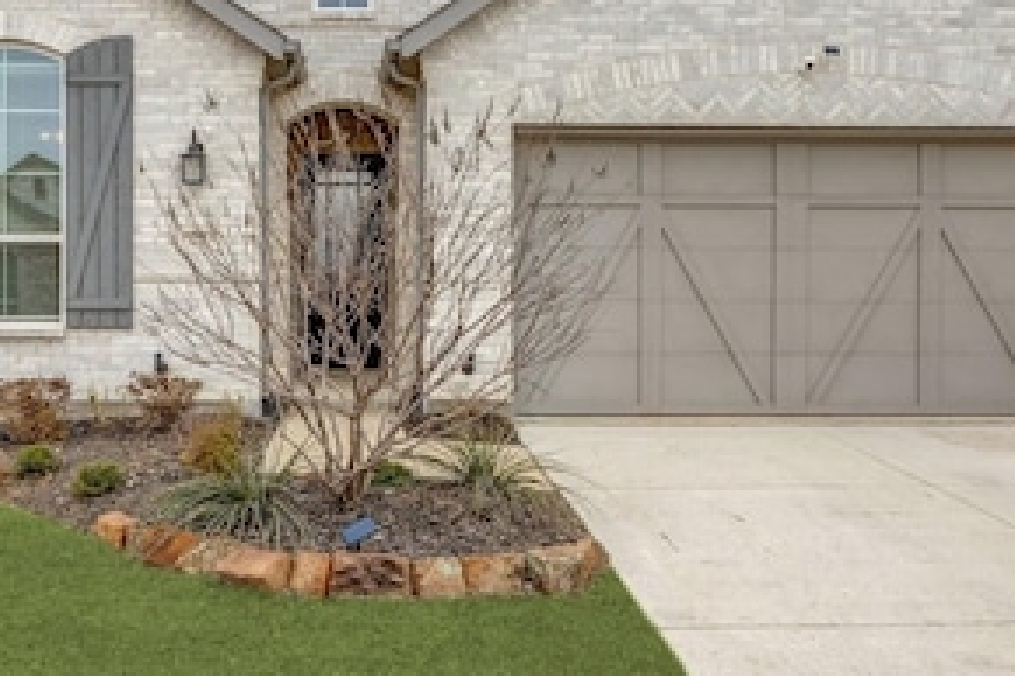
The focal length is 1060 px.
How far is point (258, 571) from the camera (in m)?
5.436
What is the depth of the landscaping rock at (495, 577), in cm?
537.5
